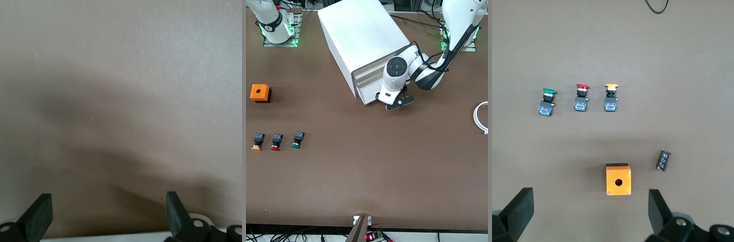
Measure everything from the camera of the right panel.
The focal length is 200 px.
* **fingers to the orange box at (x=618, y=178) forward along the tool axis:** 40 cm.
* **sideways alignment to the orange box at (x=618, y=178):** Right 5 cm.
